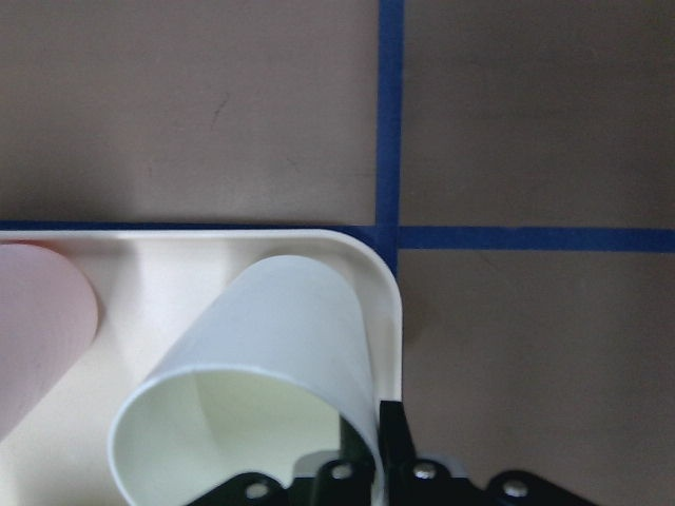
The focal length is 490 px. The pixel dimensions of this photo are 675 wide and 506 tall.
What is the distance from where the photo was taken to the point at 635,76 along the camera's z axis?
0.631ft

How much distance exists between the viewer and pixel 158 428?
0.159 metres

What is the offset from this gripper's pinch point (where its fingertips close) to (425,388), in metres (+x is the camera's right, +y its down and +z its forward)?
(0.026, 0.003, 0.059)

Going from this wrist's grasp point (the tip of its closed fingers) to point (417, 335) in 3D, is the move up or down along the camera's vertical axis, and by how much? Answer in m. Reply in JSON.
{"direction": "up", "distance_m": 0.022}

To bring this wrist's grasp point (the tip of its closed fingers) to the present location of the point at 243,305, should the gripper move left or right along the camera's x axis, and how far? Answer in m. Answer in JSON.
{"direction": "left", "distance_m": 0.043}

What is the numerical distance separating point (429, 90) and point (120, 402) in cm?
19.4

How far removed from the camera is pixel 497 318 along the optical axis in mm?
213

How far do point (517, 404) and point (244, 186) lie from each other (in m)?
0.155

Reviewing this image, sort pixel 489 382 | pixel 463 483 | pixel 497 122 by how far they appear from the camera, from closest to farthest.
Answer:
pixel 463 483 < pixel 497 122 < pixel 489 382

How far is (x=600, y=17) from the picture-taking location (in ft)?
0.619

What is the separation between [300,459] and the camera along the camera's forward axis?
176 mm

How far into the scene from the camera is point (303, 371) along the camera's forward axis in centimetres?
12.8

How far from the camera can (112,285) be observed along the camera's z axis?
0.700ft

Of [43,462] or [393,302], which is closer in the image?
[393,302]

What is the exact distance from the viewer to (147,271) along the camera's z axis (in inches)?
8.34

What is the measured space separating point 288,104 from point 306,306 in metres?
0.087

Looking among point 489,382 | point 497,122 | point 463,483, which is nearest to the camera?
point 463,483

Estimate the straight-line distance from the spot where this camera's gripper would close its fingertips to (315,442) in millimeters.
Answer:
32

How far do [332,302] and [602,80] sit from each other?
0.138 meters

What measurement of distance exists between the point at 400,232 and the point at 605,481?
0.152 meters

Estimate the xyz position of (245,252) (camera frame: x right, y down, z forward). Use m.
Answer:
(-0.041, 0.000, 0.209)

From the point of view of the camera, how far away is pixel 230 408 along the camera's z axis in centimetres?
18.1

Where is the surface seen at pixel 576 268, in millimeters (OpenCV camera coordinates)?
(100, 7, 208)

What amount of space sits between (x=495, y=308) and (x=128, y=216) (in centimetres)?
16.3

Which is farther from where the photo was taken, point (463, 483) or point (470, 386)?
point (470, 386)

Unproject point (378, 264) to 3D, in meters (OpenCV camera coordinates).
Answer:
(0.015, 0.005, 0.204)
